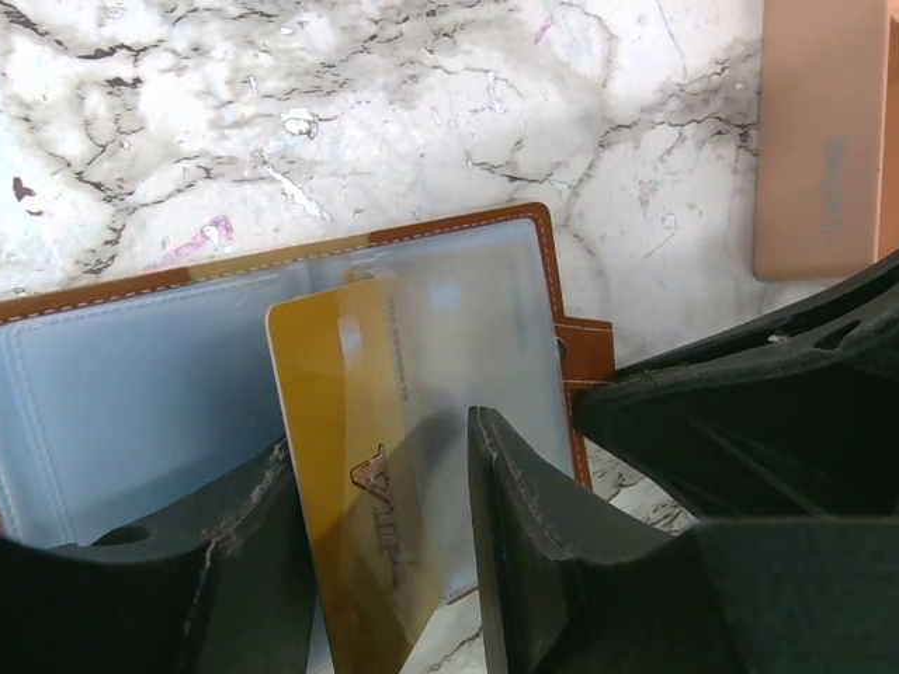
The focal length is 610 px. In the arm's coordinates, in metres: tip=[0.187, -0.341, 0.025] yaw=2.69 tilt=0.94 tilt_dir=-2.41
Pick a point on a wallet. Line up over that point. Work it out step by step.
Wallet: pixel (77, 400)
Spot straight below the gripper: (403, 421)
Offset right in the picture ≈ -0.069 m
Offset up in the picture ≈ 0.009 m
Picture right, in the arm's axes = (cos(yaw), sin(yaw)) = (cos(2.69), sin(2.69)) = (-0.900, 0.436)
Picture up, in the arm's axes = (-sin(yaw), cos(yaw)) = (-0.436, -0.900)
Move = offset right × picture right + offset up × picture up = -0.069 × (-0.900, 0.436) + 0.009 × (-0.436, -0.900) = (0.058, -0.038) m
Target = tip + move = (0.187, -0.341) + (0.058, -0.038) = (0.245, -0.379) m
Distance to move = √(0.058² + (-0.038)²) = 0.069 m
Lined up before moving (within 0.02 m)? 0.069 ≥ 0.02, so no
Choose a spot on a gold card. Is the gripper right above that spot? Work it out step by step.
Gold card: pixel (333, 347)
Spot straight below the gripper: (403, 421)
Offset right in the picture ≈ -0.026 m
Offset up in the picture ≈ 0.019 m
Picture right, in the arm's axes = (cos(yaw), sin(yaw)) = (cos(2.69), sin(2.69)) = (-0.900, 0.436)
Picture up, in the arm's axes = (-sin(yaw), cos(yaw)) = (-0.436, -0.900)
Move = offset right × picture right + offset up × picture up = -0.026 × (-0.900, 0.436) + 0.019 × (-0.436, -0.900) = (0.015, -0.028) m
Target = tip + move = (0.187, -0.341) + (0.015, -0.028) = (0.202, -0.369) m
Distance to move = √(0.015² + (-0.028)²) = 0.032 m
Lined up (within 0.02 m)? 0.032 ≥ 0.02, so no
